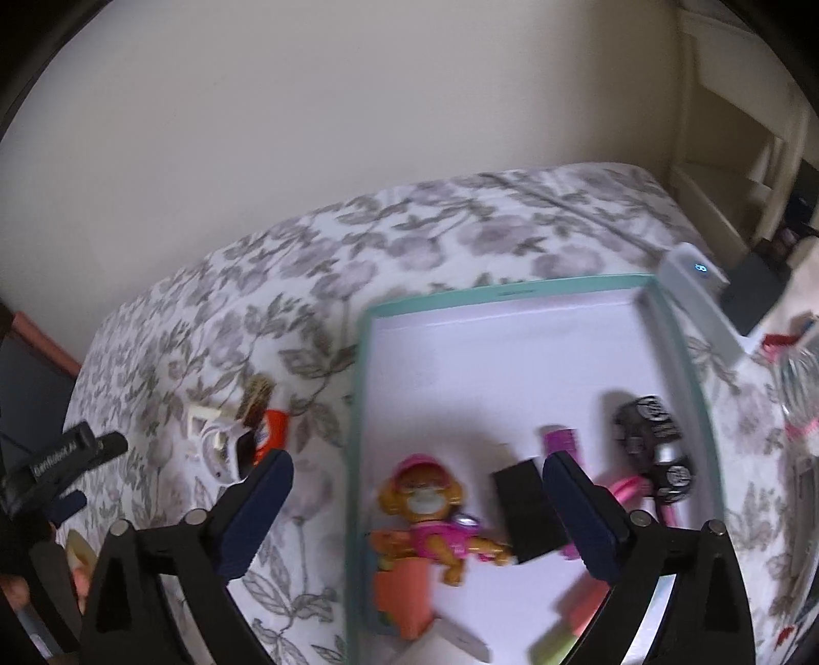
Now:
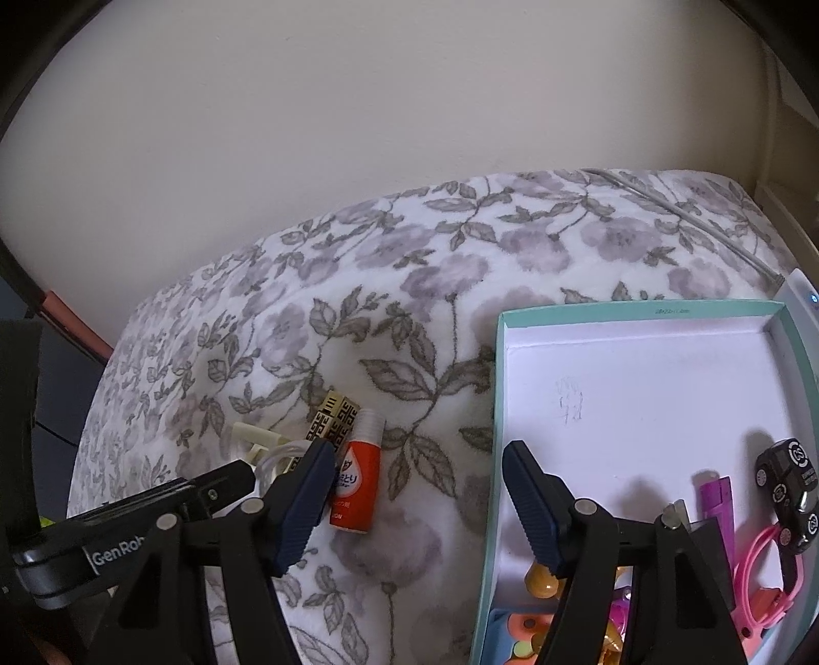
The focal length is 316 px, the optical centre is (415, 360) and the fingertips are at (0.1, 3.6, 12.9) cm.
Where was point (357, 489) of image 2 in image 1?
[268, 442]
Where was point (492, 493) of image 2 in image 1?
[360, 442]
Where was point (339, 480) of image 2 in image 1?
[256, 438]
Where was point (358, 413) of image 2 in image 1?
[273, 389]
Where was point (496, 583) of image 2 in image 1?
[367, 512]
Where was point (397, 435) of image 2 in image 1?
[302, 404]
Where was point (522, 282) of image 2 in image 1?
[401, 280]
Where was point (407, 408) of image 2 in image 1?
[309, 384]
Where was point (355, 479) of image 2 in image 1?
[267, 435]
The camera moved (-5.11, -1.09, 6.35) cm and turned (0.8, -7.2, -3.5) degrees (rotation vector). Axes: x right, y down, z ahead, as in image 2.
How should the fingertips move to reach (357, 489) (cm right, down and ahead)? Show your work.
Same point in image 1: (268, 442)
Lens distortion: large, but it mostly cancels out here
Without the rotation = (268, 442) rotated by (-0.8, 7.2, 3.5) degrees = (309, 435)
Parallax in y = 435 - 489 = -54 px
Pixels from centre = 435 - 360 = 75 px
Depth = (focal length * move down - pixels from centre * move ahead) / parallax = (316 * (-1.09) - 75 * 6.35) / (-54) = (-344.44 - 476.25) / (-54) = -820.69 / (-54) = 15.2 cm
Right of the camera ~ -3.0 cm
Down from the camera ~ 6.7 cm
From the fingertips = (right, down, depth) - fingertips = (-3.0, 6.7, 15.2) - (0.1, 3.6, 12.9) = (-3.1, 3.1, 2.3) cm
Between the fingers? no
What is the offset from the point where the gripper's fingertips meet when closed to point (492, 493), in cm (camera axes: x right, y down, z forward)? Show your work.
Same point in image 1: (360, 442)
Lens distortion: too large to triangulate
Depth by eye ~ 13.0 cm
Right of the camera ~ 3.5 cm
Down from the camera ~ 6.0 cm
From the fingertips = (right, down, depth) - fingertips = (3.5, 6.0, 13.0) - (0.1, 3.6, 12.9) = (3.4, 2.4, 0.1) cm
Between the fingers? no
